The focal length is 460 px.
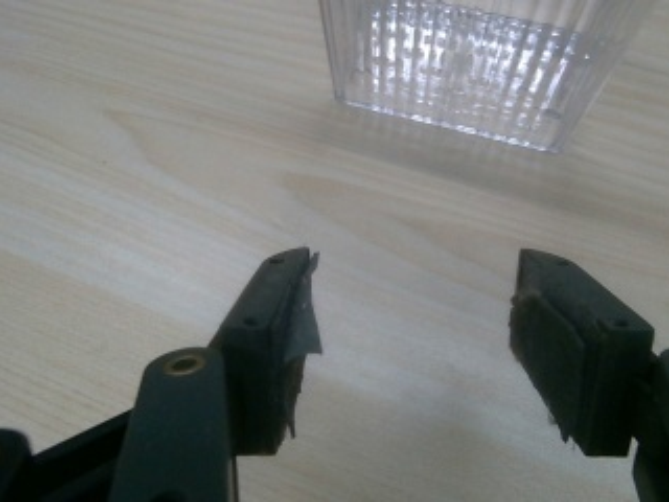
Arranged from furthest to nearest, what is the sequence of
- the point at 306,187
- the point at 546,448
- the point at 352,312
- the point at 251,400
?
the point at 306,187, the point at 352,312, the point at 546,448, the point at 251,400

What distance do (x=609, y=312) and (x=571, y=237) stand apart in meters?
0.100

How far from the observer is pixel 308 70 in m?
0.205

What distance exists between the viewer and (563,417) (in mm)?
75

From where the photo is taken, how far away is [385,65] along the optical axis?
0.166 metres

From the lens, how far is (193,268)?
0.535ft

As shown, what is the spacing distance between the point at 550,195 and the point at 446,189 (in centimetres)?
4.0

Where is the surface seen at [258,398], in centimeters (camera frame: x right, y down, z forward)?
(-1.2, 2.3, 7.3)

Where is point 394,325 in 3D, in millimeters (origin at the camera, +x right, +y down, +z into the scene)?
(20, 24, 148)

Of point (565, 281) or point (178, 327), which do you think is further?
point (178, 327)

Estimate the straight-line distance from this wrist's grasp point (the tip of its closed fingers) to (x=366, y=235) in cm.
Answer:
5.4

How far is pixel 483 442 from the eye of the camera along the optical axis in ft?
0.425

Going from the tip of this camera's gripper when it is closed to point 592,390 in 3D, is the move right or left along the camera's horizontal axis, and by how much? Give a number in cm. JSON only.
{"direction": "right", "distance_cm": 2.2}

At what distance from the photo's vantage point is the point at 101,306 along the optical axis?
0.159 m

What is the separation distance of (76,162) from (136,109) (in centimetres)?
3.3

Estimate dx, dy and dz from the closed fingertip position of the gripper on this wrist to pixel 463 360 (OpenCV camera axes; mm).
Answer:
(23, 28, 29)

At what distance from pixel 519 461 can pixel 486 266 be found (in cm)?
6.2

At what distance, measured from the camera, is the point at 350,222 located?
0.167 meters

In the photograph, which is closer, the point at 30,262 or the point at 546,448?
the point at 546,448

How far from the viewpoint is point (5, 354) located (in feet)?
0.505

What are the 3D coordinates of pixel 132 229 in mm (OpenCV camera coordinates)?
(-73, -8, 173)

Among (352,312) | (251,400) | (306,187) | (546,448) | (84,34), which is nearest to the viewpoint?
(251,400)

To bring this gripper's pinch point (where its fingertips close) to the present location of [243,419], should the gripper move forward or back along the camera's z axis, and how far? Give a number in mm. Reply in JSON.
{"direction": "back", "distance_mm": 38}

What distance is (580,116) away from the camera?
154 mm

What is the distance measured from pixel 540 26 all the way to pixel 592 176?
0.219 ft

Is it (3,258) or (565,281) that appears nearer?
(565,281)
